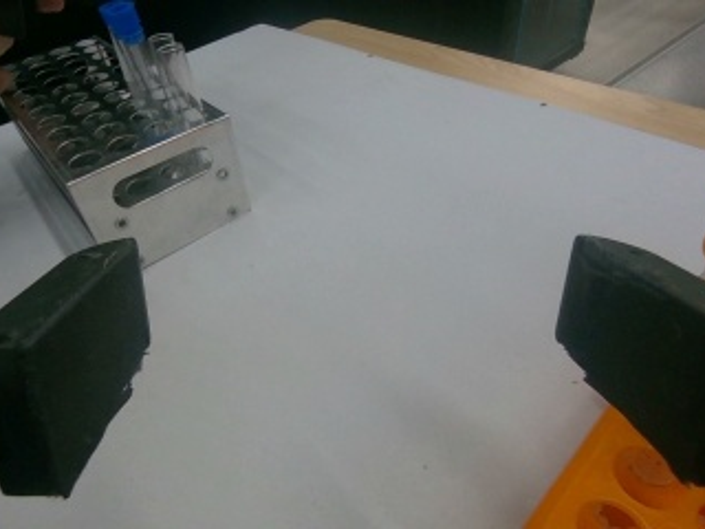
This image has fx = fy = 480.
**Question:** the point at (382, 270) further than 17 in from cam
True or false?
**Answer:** False.

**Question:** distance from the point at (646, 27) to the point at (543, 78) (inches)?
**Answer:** 89.8 in.

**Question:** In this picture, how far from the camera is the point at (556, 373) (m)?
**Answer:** 0.230 m.

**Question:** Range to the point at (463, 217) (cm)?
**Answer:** 31.7 cm.

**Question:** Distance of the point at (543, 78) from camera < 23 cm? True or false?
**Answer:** False.

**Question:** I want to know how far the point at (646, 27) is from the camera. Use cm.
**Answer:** 225.8 cm.

